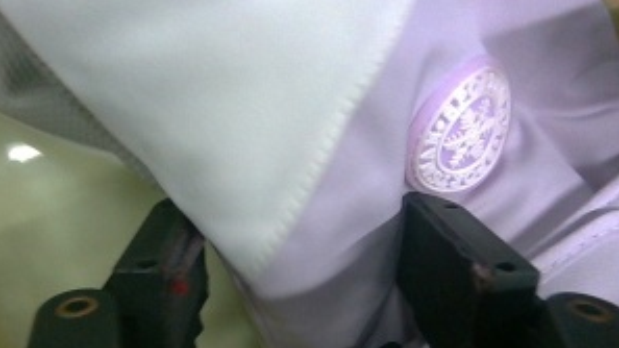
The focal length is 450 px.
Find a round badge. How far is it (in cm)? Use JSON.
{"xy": [459, 126], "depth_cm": 8.2}
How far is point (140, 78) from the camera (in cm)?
6.3
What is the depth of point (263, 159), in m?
0.068
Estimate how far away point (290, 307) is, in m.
0.080
